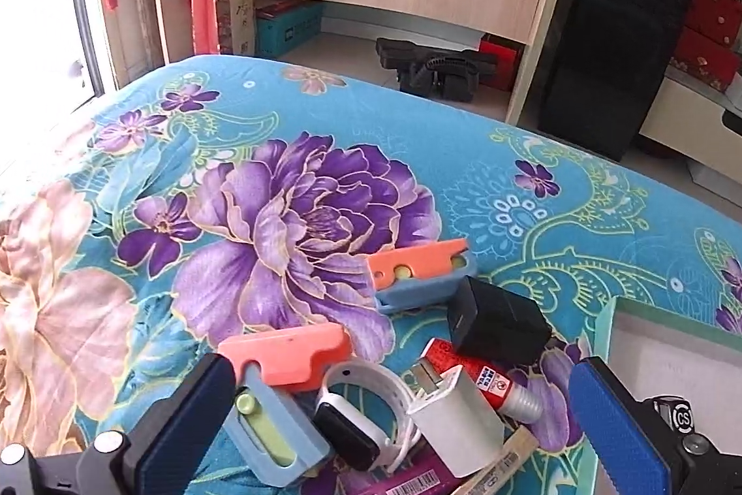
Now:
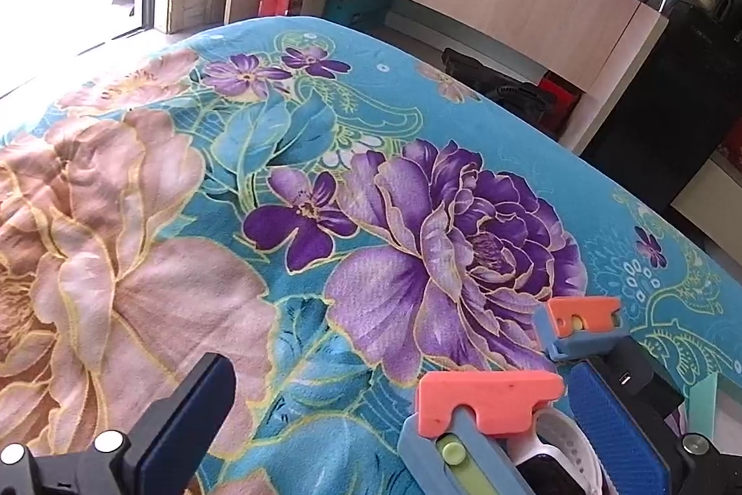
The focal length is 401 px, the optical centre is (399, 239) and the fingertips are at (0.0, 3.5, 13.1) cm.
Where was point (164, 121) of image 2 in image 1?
[65, 187]
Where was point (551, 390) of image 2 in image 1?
[328, 340]
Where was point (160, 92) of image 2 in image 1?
[66, 163]
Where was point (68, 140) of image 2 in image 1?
[3, 220]
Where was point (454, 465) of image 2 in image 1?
[247, 415]
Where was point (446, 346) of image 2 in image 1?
[265, 315]
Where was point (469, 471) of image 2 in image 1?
[262, 420]
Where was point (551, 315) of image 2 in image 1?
[369, 270]
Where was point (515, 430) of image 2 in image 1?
[295, 380]
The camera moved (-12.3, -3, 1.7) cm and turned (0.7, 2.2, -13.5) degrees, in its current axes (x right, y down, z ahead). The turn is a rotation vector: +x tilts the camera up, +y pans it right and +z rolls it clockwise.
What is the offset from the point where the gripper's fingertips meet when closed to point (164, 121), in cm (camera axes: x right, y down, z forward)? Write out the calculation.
In image 1: (65, 187)
Lens distortion: too large to triangulate
Depth by eye ≈ 23.4 cm
Right of the camera ≈ -16.2 cm
Down from the camera ≈ -8.2 cm
From the fingertips = (right, down, depth) − fingertips = (-16.2, -8.2, 23.4) − (0.0, 3.5, 13.1) = (-16.2, -11.7, 10.3) cm
Between the fingers? no
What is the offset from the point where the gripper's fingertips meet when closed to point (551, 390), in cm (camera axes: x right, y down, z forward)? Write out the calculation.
In image 1: (328, 340)
Lens distortion: too large to triangulate
Depth by eye ≈ 16.9 cm
Right of the camera ≈ 7.2 cm
Down from the camera ≈ 7.1 cm
From the fingertips = (right, down, depth) − fingertips = (7.2, 7.1, 16.9) − (0.0, 3.5, 13.1) = (7.2, 3.6, 3.8) cm
Between the fingers? no
